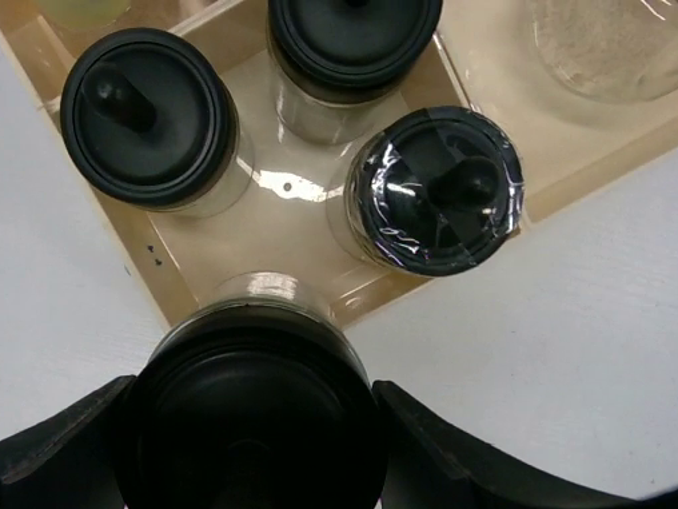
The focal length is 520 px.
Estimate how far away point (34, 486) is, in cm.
8.5
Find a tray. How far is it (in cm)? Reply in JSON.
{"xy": [577, 143], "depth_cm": 29.0}
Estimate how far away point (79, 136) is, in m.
0.18
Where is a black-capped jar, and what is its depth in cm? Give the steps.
Pixel: (152, 134)
Edges: (78, 167), (227, 92)
Size in pixels = √((227 − 78)² + (167 − 92)²) = 167 px
Physical size ≈ 6.0 cm
Depth = focal length × physical size / size in pixels = 520 × 6.0 / 167 = 18.7 cm
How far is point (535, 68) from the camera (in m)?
0.28
